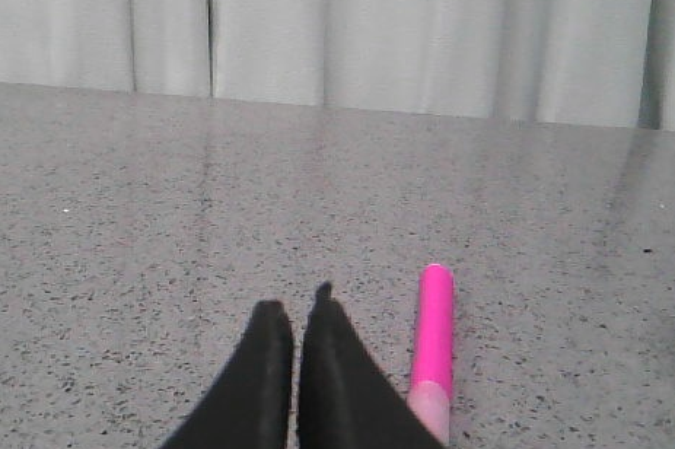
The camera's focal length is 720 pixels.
Query: Where does the pen seen at (432, 349) sit laterally compared with the fingertips?
Result: Right by 5.4 cm.
Query: How much more forward travel do the fingers need to be level with the pen seen at (432, 349)?
Result: Roughly 13.9 cm.
